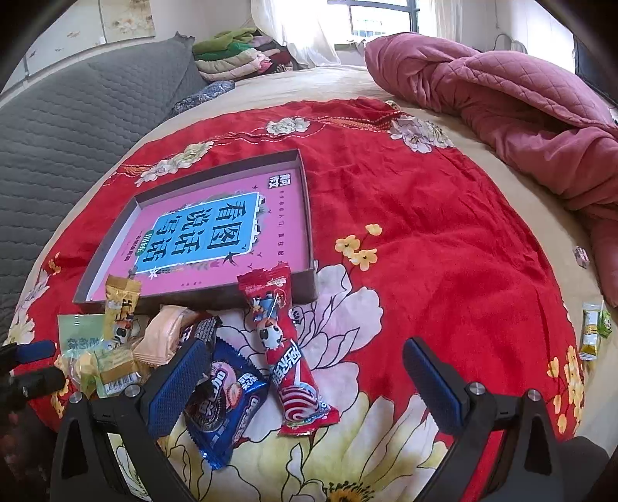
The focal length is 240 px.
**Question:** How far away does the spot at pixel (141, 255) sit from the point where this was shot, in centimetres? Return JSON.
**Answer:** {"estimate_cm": 26.0}

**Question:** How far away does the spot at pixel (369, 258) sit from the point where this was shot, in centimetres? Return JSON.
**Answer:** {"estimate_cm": 20.8}

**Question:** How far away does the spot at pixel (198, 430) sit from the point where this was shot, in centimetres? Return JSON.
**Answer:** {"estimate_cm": 11.6}

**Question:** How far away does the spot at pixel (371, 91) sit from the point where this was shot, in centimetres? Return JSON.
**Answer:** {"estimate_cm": 64.8}

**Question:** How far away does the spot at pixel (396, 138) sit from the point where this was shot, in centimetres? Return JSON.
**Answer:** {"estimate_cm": 35.4}

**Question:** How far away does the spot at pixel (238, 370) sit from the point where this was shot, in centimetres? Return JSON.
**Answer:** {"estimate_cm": 14.4}

